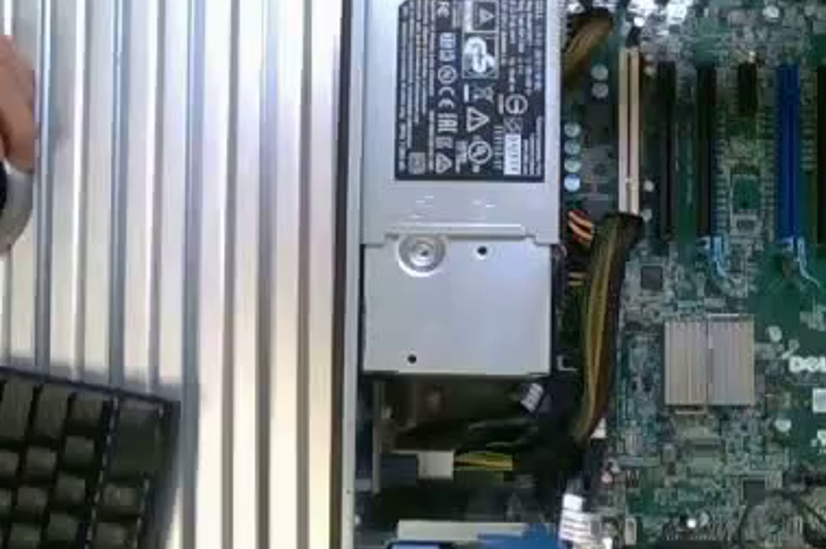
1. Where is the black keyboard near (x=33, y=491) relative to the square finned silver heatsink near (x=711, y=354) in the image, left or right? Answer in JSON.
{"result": "left"}
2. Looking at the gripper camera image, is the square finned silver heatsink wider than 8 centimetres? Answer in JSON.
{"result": false}
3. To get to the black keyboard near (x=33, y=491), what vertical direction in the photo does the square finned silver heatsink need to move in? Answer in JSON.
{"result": "down"}
